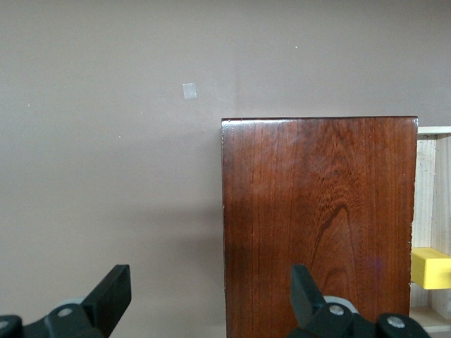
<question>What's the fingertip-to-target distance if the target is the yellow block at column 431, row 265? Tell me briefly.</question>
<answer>About 0.412 m from the yellow block at column 431, row 265.</answer>
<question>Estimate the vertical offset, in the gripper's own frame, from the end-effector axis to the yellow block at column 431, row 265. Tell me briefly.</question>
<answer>Shift 0.102 m down.</answer>
